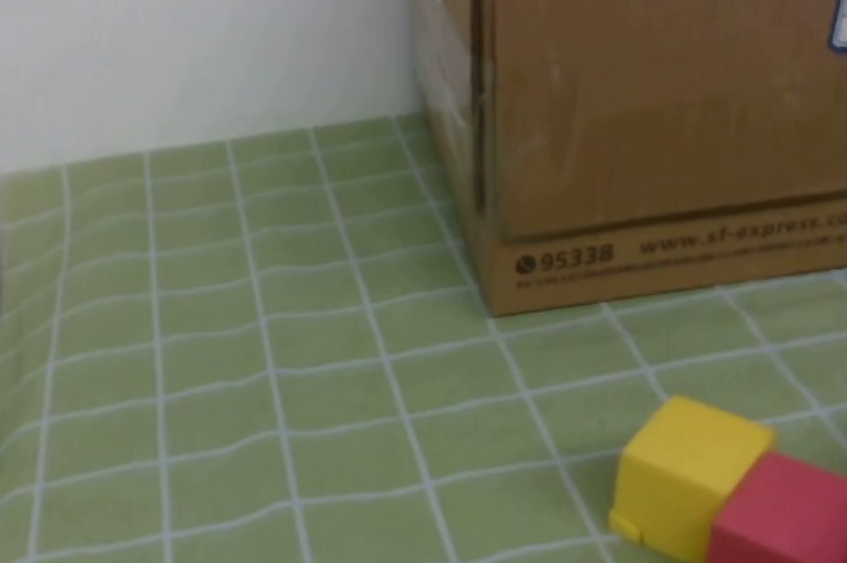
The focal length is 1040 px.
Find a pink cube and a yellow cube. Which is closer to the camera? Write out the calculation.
Pink cube: at (787, 536), depth ~ 29.6 cm
Yellow cube: at (695, 449), depth ~ 32.7 cm
Compare the depths: 29.6 < 32.7
Answer: pink cube
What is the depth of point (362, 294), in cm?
47.3
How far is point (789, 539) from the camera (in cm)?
29.5
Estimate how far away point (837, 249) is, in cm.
44.1
